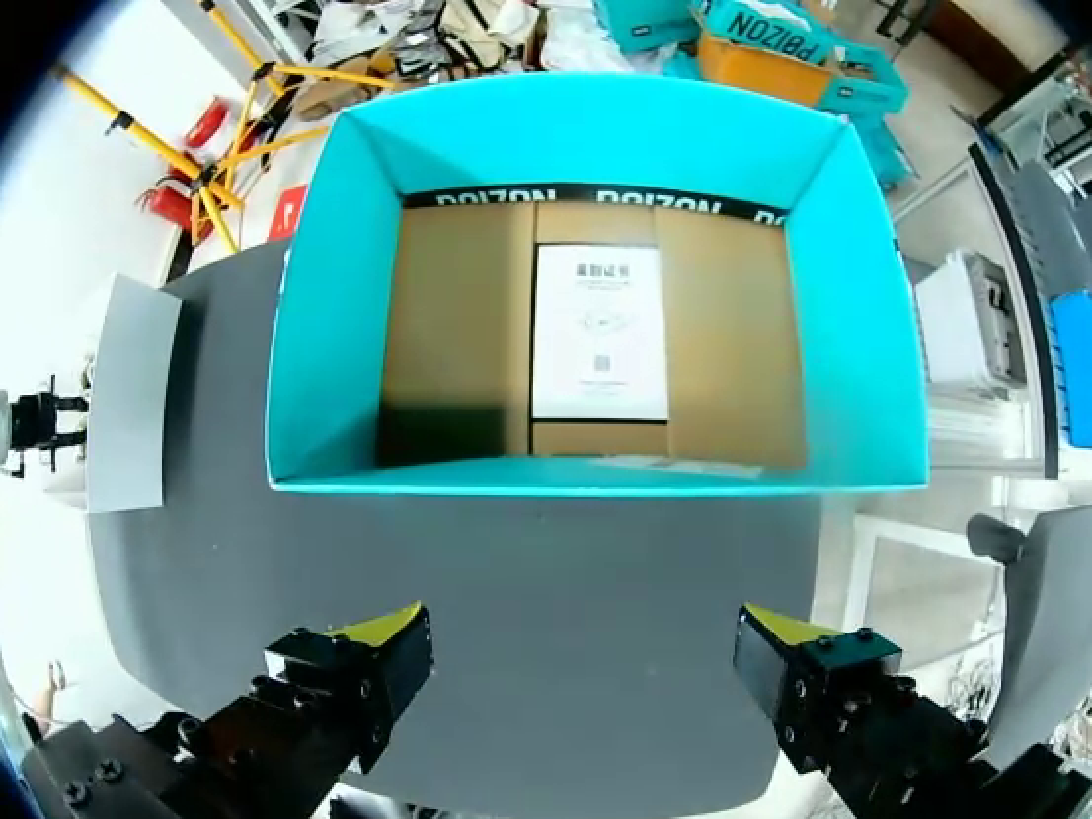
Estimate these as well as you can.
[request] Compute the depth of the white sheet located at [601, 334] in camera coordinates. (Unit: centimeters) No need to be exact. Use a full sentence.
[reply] From where the picture was taken, the white sheet located at [601, 334] is about 35 cm away.
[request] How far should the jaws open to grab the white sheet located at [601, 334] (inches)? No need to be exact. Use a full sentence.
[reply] From the image, the width of the white sheet located at [601, 334] is estimated at 4 in.
